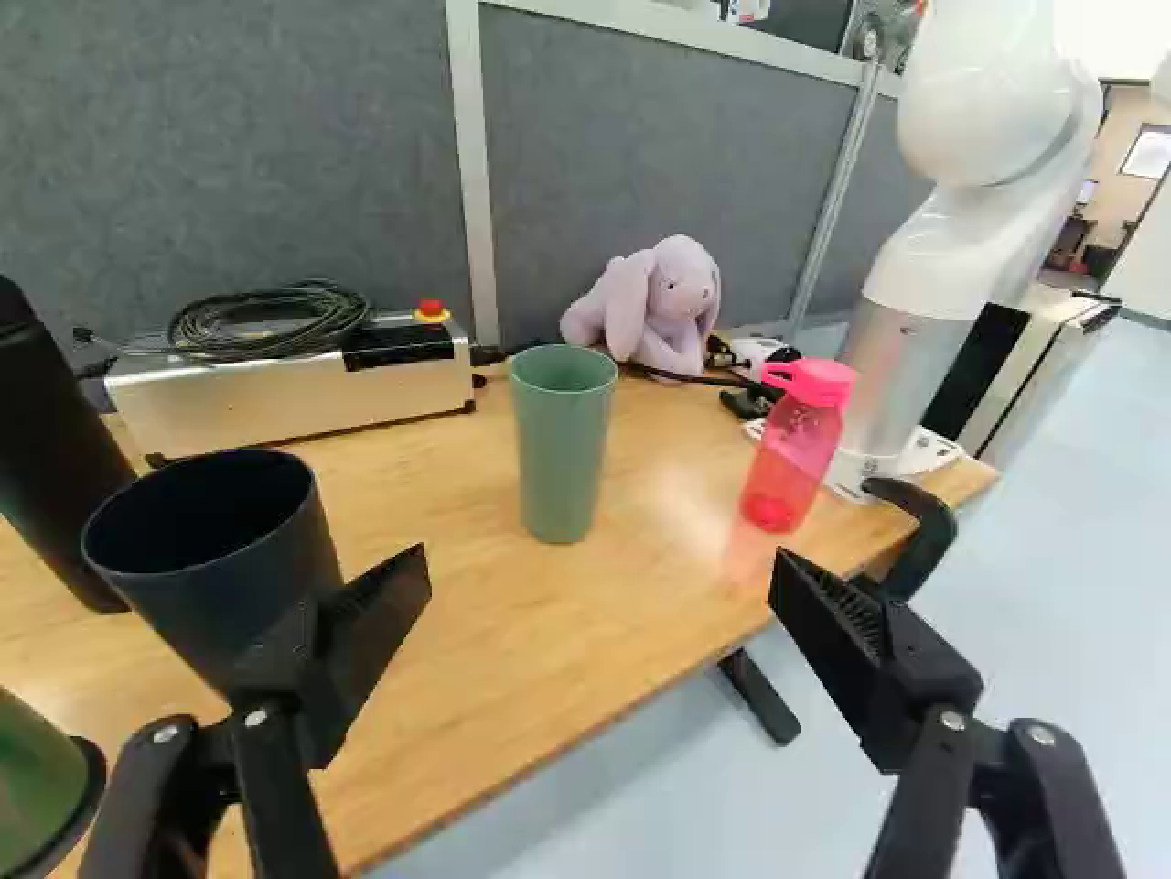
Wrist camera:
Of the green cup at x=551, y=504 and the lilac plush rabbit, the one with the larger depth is the lilac plush rabbit.
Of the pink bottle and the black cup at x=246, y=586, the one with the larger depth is the pink bottle.
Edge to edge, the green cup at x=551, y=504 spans 69 mm.
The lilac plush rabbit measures 206 mm across.
